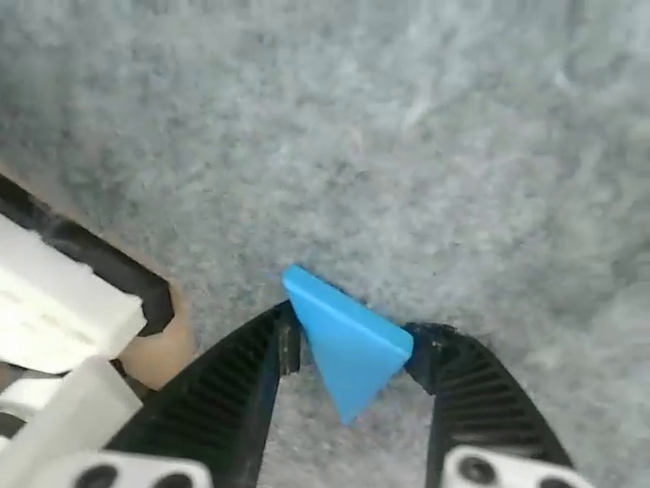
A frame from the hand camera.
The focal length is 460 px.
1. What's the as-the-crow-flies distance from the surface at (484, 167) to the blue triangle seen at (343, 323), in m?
approximately 0.049 m
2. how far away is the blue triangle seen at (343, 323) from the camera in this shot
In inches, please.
approximately 4.4 in
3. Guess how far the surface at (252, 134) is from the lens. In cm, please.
approximately 10.1 cm
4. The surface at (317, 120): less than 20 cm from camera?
yes
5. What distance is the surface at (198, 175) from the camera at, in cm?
approximately 11.1 cm
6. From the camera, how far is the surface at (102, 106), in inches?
approximately 4.2 in
